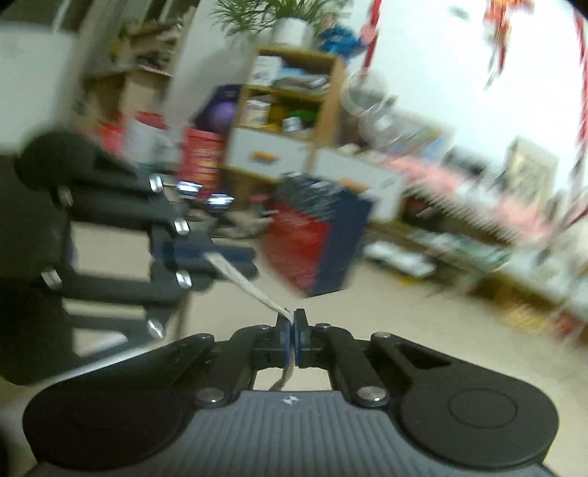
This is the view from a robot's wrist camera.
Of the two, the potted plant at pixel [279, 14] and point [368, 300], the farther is the potted plant at pixel [279, 14].
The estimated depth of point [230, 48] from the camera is 132 cm.
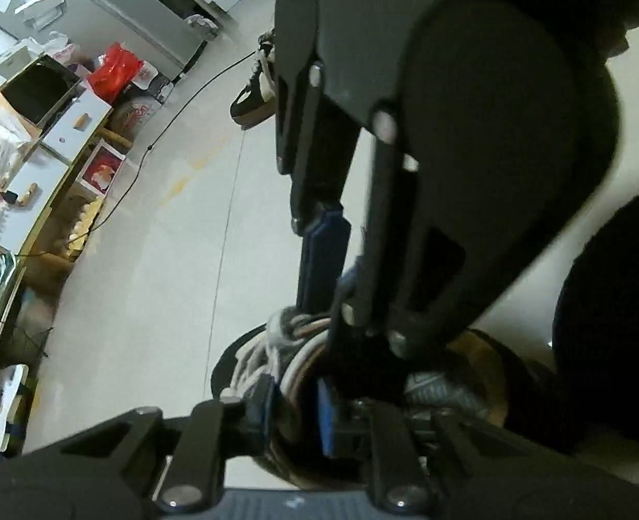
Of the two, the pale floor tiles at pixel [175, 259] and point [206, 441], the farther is the pale floor tiles at pixel [175, 259].
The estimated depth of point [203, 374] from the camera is 36 cm.
